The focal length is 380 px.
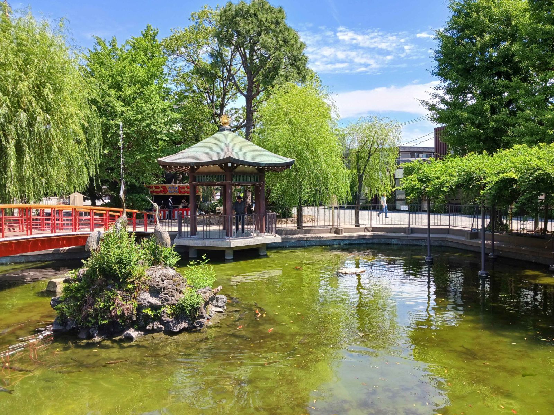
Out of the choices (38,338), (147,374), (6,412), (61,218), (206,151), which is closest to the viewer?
(6,412)

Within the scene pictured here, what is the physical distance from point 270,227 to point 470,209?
16974 millimetres

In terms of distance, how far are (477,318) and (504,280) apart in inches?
174

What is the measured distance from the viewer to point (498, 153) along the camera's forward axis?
13.2 metres

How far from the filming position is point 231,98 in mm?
30219

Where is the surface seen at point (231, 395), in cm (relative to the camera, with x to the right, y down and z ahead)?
(-67, 275, 563)

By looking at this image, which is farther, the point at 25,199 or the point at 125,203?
the point at 125,203

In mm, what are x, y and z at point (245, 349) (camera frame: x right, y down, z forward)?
(-600, 2684, 7281)

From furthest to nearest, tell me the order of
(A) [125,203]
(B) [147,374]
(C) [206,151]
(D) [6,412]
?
(A) [125,203], (C) [206,151], (B) [147,374], (D) [6,412]

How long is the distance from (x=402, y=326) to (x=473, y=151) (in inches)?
514

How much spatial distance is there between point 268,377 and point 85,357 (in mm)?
3482

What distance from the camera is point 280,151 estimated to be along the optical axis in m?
19.7

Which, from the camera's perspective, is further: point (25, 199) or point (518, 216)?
point (518, 216)

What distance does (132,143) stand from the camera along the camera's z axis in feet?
78.9

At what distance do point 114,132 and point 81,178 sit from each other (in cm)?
665

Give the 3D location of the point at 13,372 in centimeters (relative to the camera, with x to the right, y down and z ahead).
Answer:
(-443, 278, 646)

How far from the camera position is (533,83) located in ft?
52.2

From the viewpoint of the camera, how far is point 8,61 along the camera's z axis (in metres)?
13.8

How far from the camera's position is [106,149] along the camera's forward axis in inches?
866

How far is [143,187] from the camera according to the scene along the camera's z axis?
2670 cm

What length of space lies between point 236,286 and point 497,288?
7.87m

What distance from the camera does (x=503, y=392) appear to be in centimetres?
563

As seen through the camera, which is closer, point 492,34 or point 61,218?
point 61,218
